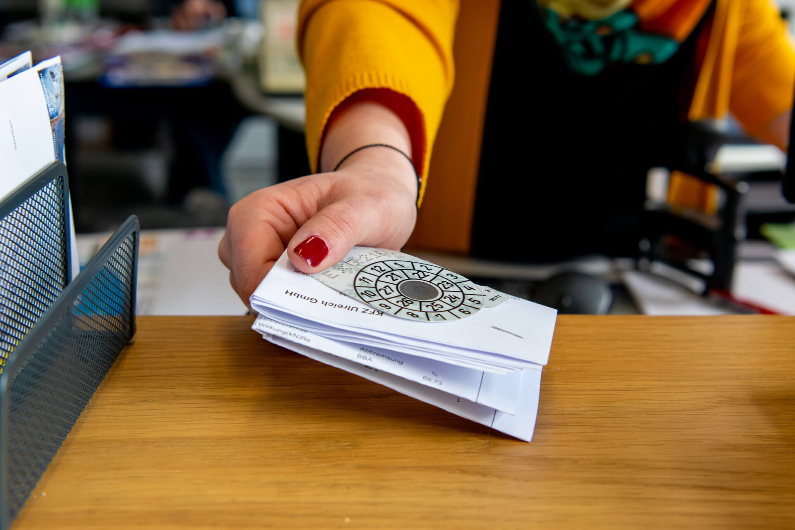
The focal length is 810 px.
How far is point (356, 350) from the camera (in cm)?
37.3
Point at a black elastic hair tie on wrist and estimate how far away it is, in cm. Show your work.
Location: (394, 149)
Edge pixels: (353, 150), (421, 179)
Size in pixels = √((421 − 353)² + (179 − 150)²) = 74 px
True size ≈ 4.8 cm
Depth = focal length × true size / size in pixels = 810 × 4.8 / 74 = 52.5 cm
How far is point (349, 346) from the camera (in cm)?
37.4
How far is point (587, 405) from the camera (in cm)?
37.8
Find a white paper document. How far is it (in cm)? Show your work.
Location: (420, 343)
Edge pixels: (260, 285), (539, 371)
Size in pixels = √((539 − 260)² + (371 − 285)²) = 292 px
True size ≈ 13.5 cm
Depth = focal length × true size / size in pixels = 810 × 13.5 / 292 = 37.4 cm
